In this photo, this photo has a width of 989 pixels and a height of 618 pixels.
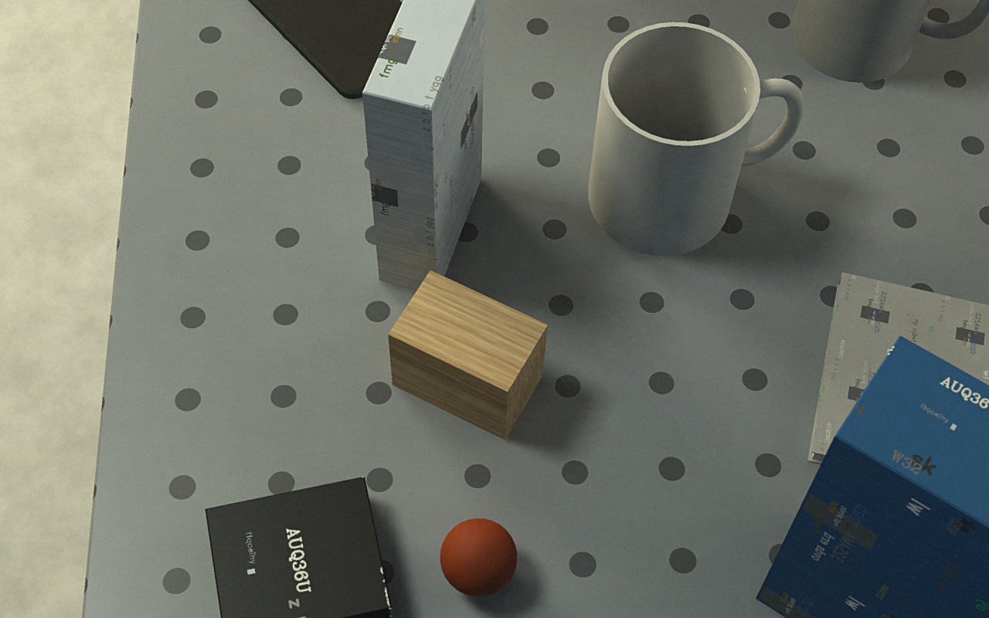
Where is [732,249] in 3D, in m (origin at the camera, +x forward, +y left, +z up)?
(0.894, -0.142, 0.035)

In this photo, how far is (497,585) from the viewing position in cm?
75.8

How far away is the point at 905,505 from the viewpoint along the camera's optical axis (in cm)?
62.3

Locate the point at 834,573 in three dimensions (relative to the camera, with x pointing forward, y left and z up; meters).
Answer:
(0.707, -0.160, -0.125)

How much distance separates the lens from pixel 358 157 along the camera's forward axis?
0.924 m

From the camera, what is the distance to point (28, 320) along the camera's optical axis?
6.248 ft

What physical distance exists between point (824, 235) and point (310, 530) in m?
0.357

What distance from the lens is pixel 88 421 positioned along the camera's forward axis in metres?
1.833

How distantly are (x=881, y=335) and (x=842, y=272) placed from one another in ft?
0.151

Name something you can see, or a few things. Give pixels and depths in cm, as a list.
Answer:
- box [425,135]: 74.3 cm
- mug [684,104]: 89.7 cm

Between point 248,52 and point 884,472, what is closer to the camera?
point 884,472

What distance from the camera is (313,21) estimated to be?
96.9 cm

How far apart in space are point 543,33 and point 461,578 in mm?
389

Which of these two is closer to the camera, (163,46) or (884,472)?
(884,472)

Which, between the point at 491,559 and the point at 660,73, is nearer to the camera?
the point at 491,559

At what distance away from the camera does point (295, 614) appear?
746 millimetres

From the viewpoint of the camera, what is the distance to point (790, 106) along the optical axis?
2.813 ft

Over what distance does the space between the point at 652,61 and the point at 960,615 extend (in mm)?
362
